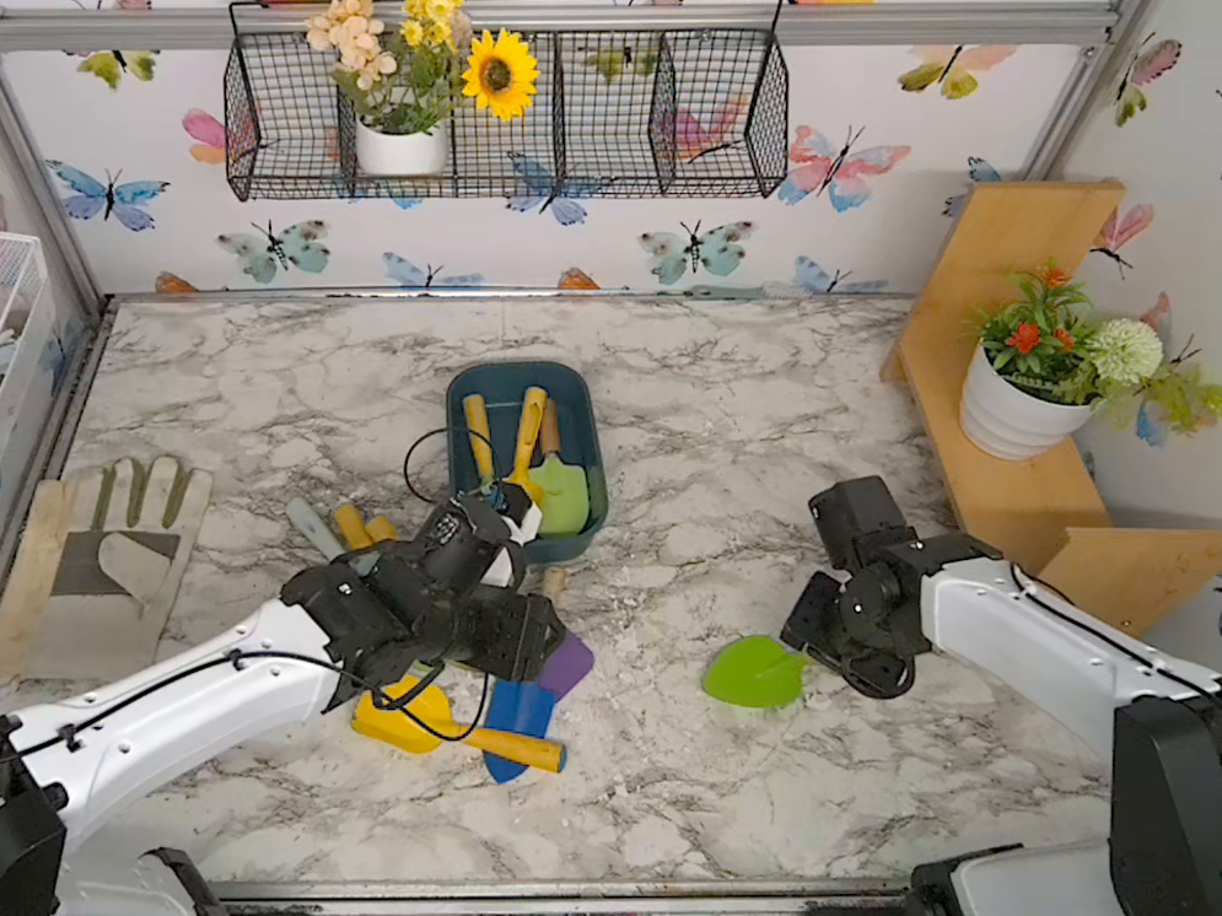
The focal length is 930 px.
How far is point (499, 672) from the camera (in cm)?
71.4
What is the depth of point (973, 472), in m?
0.98
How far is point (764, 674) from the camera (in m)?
0.91
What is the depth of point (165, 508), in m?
1.02
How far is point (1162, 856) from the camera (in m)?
0.44
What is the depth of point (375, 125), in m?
0.95
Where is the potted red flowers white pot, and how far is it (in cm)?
(1043, 359), 88.3 cm
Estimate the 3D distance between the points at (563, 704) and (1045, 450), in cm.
57.3
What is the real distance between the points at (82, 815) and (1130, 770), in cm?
50.6
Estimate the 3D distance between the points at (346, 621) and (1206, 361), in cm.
83.8
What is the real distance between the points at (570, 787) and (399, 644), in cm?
34.6
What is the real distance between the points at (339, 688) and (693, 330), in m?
0.78
